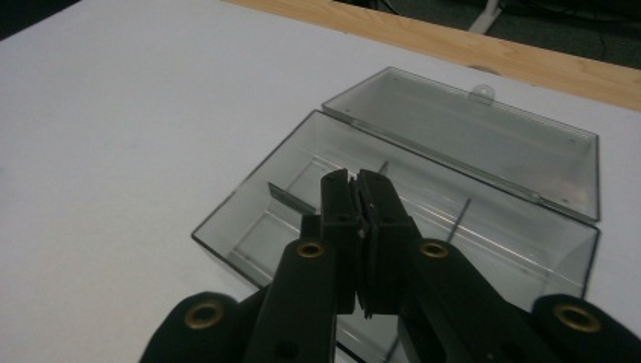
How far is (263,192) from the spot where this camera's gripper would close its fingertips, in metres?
0.13

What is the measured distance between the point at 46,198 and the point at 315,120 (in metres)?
0.23

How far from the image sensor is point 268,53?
1.204 ft

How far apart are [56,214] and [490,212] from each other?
319mm

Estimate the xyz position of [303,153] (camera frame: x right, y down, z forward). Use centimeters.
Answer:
(-1.3, -2.1, 25.1)

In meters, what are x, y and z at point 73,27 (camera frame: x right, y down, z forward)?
(-0.329, -0.204, 0.434)

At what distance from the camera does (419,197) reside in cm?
23.5

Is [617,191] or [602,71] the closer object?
[617,191]

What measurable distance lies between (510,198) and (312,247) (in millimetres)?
163

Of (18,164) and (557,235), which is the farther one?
(18,164)

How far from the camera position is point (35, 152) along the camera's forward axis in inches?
11.73

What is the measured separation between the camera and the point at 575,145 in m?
0.26

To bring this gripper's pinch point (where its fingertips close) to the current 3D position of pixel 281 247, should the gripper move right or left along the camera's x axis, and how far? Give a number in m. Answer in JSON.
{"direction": "left", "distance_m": 0.035}

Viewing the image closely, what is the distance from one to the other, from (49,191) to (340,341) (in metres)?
0.26

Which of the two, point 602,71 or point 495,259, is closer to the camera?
point 495,259

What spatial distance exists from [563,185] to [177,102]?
34.3 cm

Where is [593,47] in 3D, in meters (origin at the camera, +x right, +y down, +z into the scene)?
(1.104, -0.539, 1.318)

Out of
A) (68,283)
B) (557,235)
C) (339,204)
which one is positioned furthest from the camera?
(68,283)

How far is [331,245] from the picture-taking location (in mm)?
74

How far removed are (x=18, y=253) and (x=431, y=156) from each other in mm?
299

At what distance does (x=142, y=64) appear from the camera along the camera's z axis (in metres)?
0.37

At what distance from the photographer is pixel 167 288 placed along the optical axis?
21.4 centimetres

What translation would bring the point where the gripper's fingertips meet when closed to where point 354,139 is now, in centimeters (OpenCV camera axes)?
(1.7, -3.7, 13.0)

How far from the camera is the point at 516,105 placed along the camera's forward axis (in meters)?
0.29

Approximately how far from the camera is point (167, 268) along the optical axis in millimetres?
223

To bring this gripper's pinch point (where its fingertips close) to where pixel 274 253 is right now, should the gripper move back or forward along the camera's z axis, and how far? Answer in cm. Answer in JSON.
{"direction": "forward", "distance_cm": 11.1}

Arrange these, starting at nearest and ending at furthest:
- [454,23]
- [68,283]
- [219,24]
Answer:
1. [68,283]
2. [219,24]
3. [454,23]
